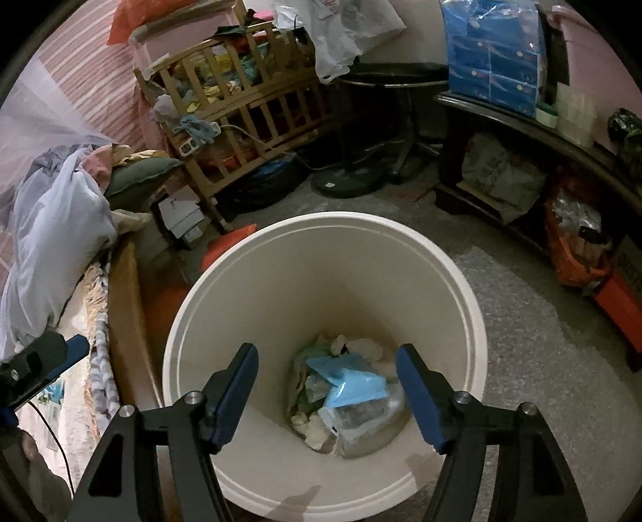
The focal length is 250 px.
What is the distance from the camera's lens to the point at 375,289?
29.2 cm

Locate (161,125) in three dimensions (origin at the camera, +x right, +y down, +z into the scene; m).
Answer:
(-0.593, -0.572, 0.618)

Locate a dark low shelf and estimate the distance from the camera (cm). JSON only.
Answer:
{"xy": [502, 117], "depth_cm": 38.7}

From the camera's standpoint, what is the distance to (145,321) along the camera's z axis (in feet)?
0.810

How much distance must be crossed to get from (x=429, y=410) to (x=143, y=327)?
29.7 cm

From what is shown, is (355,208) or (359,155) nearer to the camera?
(355,208)

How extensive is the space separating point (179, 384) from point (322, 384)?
0.684 ft

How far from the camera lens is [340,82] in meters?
0.725

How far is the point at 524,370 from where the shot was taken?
17.74 inches

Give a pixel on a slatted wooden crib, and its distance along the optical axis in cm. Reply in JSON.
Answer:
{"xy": [241, 100], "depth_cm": 73.3}

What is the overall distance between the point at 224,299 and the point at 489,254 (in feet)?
2.543

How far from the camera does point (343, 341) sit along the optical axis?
40.0 centimetres

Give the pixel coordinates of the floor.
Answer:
(534, 361)

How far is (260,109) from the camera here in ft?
2.650

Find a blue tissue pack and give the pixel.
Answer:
(494, 52)

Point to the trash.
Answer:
[345,396]

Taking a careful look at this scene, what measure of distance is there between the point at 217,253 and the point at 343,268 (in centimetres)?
67.4

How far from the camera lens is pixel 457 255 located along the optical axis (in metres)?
0.702

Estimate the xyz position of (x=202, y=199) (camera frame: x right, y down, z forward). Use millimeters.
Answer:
(-528, -363, 942)

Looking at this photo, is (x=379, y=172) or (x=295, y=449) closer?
(x=295, y=449)

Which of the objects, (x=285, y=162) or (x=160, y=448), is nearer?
(x=160, y=448)

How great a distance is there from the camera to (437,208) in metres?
0.843

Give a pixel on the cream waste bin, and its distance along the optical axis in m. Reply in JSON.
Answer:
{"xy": [478, 321], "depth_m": 0.144}
